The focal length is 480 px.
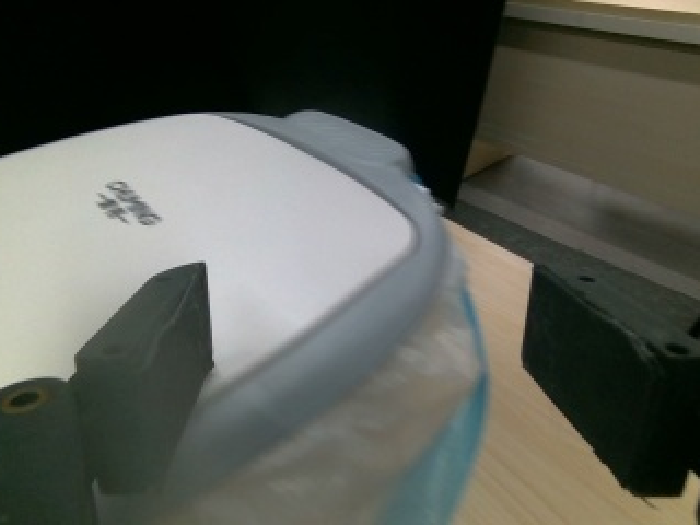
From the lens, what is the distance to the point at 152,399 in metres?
0.067

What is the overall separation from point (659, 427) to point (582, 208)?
2.063 m

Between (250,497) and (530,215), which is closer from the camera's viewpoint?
(250,497)

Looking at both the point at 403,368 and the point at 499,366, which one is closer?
the point at 403,368

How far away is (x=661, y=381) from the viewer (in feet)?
0.224

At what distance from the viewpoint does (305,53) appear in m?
1.319

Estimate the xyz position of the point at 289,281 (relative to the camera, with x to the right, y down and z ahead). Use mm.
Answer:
(-17, 5, 133)

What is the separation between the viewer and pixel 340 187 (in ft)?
0.573

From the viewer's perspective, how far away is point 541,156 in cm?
170.9

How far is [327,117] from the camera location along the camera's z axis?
227 mm

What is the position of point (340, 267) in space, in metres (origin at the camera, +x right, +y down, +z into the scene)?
(-0.003, 0.002, 0.138)

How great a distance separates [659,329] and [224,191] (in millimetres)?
139

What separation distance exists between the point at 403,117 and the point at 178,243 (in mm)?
1527

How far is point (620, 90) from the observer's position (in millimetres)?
1424

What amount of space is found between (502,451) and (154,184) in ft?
1.050

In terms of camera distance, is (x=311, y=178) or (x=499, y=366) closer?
(x=311, y=178)

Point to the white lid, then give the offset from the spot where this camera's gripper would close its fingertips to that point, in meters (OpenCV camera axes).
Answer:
(79,272), offset (-0.078, -0.004, 0.016)

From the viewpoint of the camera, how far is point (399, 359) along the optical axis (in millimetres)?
129

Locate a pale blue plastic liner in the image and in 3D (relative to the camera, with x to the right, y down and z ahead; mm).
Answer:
(432,436), at (27, 57, 158)
